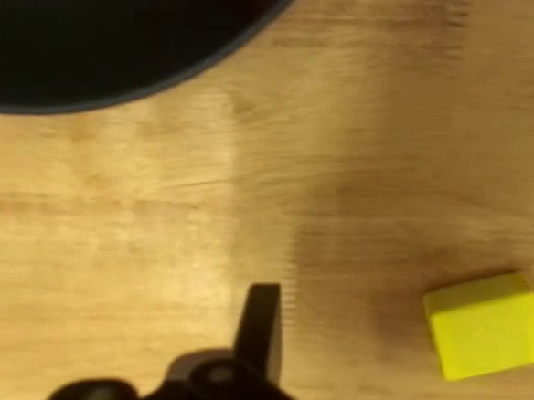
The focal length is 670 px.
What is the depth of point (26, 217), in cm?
23.5
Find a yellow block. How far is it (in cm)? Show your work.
Pixel: (492, 335)
Endpoints: (476, 279), (496, 371)
Size in the image = √((496 - 476)² + (371 - 279)²) = 94 px
Physical size ≈ 3.3 cm
Depth = focal length × physical size / size in the image = 670 × 3.3 / 94 = 23.5 cm
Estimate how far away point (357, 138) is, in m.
0.224
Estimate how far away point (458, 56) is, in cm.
21.4
